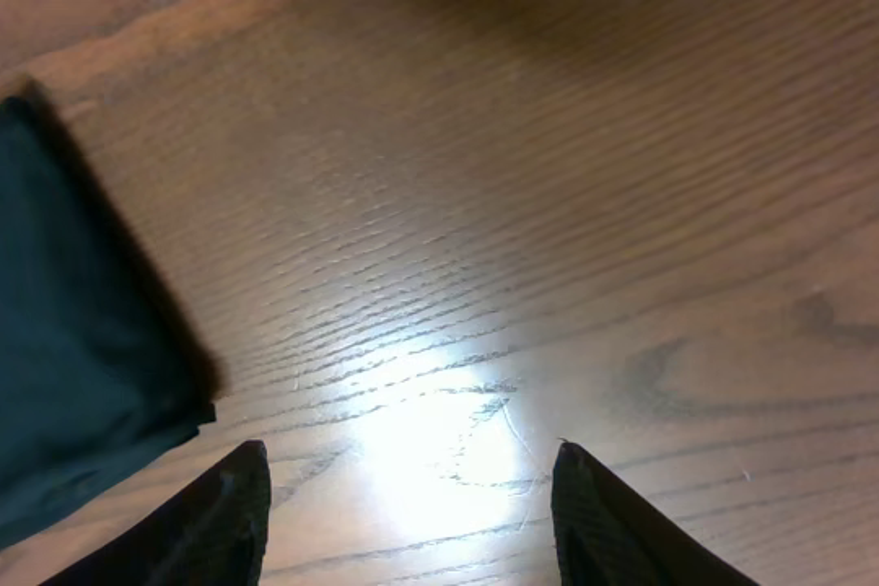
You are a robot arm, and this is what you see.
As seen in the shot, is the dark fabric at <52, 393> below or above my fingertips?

Above

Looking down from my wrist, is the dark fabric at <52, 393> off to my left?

Yes

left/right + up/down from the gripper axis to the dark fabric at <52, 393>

6.3 inches left, 2.6 inches down

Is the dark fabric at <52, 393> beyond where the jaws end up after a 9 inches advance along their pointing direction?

No

